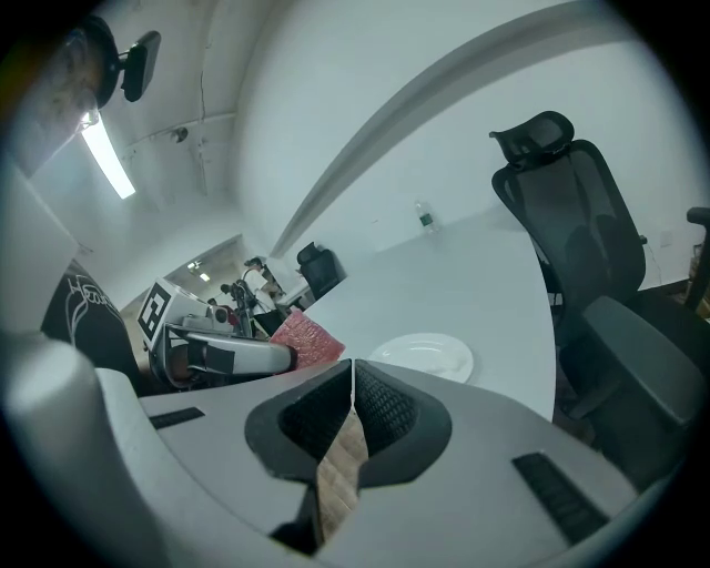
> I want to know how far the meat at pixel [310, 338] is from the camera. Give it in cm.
13.1
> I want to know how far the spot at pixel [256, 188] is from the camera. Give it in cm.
178.6
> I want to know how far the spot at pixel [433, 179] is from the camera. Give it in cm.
80.2
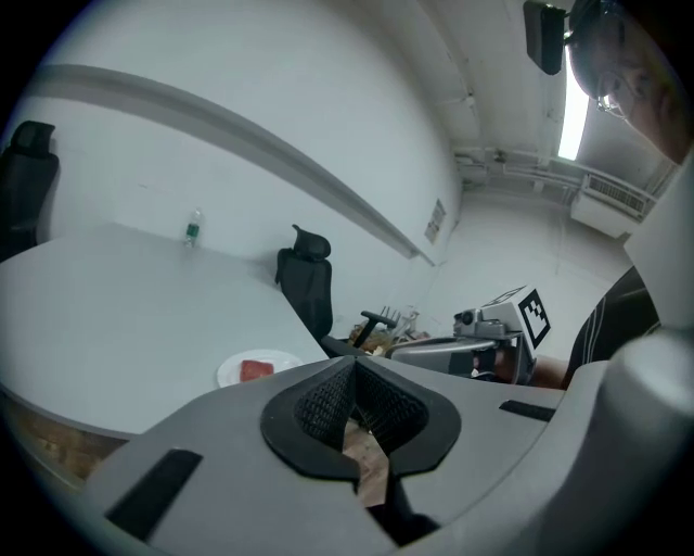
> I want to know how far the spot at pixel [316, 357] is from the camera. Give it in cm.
39.7
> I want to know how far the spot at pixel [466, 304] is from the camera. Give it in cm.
212.9
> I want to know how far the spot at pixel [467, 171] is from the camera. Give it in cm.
202.1
